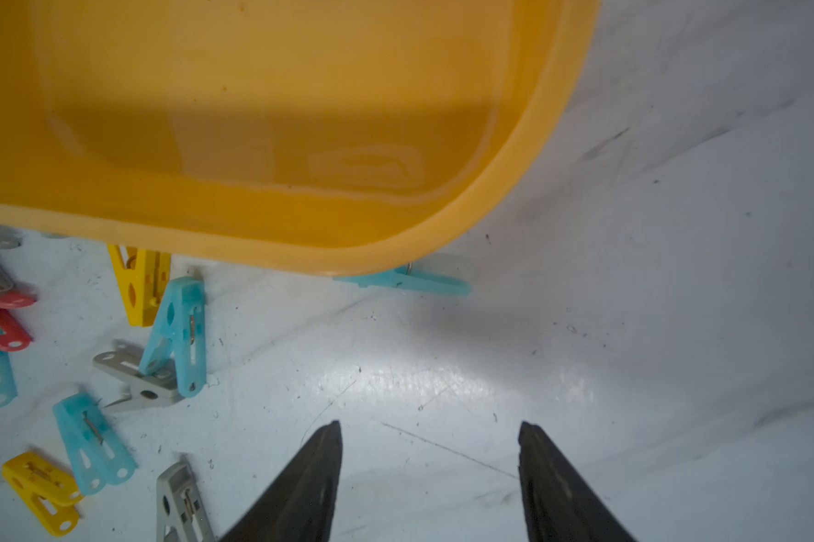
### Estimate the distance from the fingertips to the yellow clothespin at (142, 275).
roughly 0.155 meters

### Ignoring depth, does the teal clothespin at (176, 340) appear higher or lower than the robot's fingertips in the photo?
higher

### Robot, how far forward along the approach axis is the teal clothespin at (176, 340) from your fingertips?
roughly 0.054 meters

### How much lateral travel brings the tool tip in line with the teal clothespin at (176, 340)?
left 0.123 meters

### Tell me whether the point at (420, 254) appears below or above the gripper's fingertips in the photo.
above

